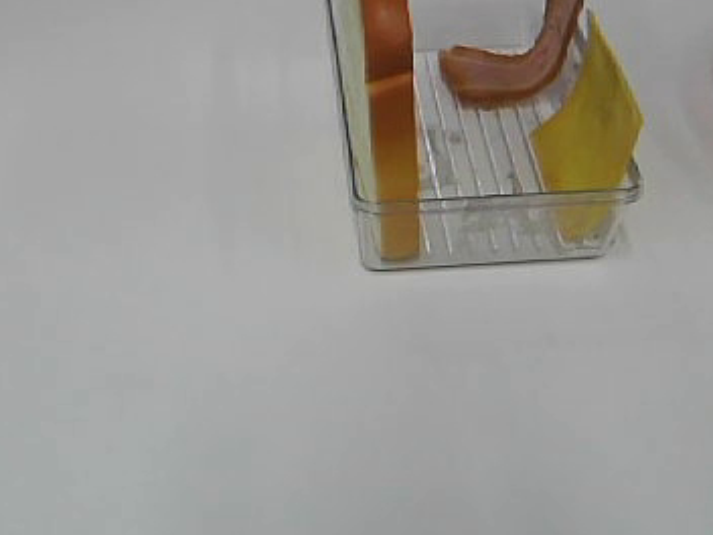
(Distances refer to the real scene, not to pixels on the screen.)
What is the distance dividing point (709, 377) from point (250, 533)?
8.44 inches

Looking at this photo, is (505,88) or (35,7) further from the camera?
(35,7)

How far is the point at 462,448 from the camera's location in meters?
0.42

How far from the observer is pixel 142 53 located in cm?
59.7

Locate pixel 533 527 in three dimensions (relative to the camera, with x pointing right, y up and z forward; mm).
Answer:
(70, -103, 395)

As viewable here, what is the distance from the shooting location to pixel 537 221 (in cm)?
47.6

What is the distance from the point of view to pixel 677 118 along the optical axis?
567mm

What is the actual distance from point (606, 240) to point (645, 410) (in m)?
0.09

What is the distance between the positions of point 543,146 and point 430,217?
106 millimetres

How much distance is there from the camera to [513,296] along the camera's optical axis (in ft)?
1.56

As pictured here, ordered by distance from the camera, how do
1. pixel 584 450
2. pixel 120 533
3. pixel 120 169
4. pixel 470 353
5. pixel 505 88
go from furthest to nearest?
1. pixel 505 88
2. pixel 120 169
3. pixel 470 353
4. pixel 584 450
5. pixel 120 533

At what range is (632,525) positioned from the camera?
1.303 feet

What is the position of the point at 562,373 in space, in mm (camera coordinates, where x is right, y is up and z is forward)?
(92, -48, 447)

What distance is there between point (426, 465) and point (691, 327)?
0.484 ft

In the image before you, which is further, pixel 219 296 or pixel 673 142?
pixel 673 142

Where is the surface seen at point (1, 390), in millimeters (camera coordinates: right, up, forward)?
(-155, -53, 433)

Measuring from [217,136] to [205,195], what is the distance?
4.7 centimetres

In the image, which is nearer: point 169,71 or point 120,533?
point 120,533

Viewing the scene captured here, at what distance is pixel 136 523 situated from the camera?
39.2cm

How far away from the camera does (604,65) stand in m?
0.49

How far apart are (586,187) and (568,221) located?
0.03 meters

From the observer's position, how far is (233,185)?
0.52 metres

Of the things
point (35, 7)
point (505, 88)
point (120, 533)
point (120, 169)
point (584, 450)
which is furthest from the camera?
point (35, 7)
